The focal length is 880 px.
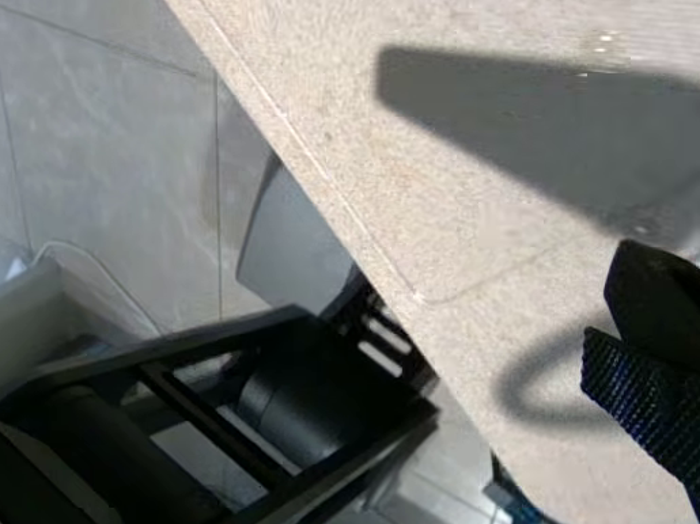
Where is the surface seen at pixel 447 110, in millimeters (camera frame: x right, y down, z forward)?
(17, -28, 169)

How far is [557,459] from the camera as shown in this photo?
0.635 ft

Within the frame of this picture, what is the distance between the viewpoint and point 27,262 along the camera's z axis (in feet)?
6.564

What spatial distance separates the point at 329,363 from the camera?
0.794 metres

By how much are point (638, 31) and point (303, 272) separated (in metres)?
0.956

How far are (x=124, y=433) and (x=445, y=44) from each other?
40.7 centimetres

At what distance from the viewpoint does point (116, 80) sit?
151.8cm

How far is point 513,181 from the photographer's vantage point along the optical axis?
0.552 ft

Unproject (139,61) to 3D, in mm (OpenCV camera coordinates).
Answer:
(-357, -338, 1464)

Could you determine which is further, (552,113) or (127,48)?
(127,48)

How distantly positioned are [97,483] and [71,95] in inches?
50.63

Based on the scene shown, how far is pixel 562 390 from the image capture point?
18.5 cm

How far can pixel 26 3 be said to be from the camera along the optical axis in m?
1.560

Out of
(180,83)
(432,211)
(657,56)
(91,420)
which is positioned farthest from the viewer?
(180,83)

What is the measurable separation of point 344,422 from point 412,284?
22.53 inches

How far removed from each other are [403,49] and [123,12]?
137.2cm

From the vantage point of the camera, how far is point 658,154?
0.495 feet

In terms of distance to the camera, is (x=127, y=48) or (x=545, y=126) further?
(x=127, y=48)

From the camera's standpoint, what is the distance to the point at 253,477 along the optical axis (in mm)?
562

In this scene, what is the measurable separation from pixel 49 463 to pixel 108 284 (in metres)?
1.439

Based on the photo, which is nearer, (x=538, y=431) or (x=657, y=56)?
(x=657, y=56)

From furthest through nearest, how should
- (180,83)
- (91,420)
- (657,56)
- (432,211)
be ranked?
(180,83) > (91,420) > (432,211) > (657,56)

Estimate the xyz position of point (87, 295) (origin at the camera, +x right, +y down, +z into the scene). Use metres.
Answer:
(-0.590, 0.075, 1.911)
